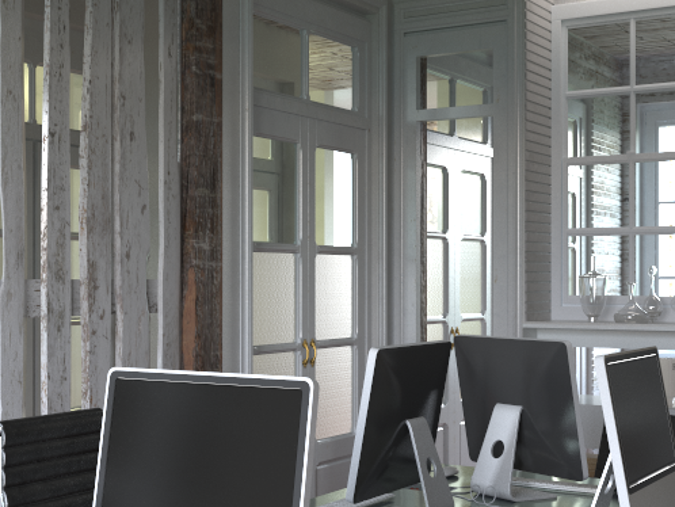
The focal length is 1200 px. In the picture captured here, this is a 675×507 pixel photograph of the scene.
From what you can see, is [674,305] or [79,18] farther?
[79,18]

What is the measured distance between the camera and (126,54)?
4.05 meters

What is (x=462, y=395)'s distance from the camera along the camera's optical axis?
3.93 m

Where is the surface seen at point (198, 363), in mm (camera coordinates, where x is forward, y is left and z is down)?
(4327, 504, 401)

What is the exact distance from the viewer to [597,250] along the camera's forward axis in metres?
5.63

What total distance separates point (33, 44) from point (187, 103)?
1.80 meters

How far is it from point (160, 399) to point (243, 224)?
7.48 ft

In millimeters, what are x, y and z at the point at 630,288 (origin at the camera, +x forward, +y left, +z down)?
(5275, -1246, 149)

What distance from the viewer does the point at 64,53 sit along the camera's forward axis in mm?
3775

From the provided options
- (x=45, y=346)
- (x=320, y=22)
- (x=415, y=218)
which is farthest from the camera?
(x=415, y=218)

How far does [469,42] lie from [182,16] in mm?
1671

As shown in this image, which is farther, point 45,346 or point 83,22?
point 83,22

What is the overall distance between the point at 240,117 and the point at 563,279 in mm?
1895

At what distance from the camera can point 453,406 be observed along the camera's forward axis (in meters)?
6.44

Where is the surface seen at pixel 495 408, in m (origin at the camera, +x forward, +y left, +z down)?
(3.76, -0.48, 0.48)

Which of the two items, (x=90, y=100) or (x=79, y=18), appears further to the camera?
(x=79, y=18)

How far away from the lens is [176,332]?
429cm

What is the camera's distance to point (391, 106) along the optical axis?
5726mm

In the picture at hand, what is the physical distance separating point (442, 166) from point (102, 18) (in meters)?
2.77

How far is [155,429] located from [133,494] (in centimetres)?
14

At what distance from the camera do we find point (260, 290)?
4816 millimetres

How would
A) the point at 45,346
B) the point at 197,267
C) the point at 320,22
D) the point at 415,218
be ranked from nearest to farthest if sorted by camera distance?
1. the point at 45,346
2. the point at 197,267
3. the point at 320,22
4. the point at 415,218

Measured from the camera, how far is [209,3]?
4.42m
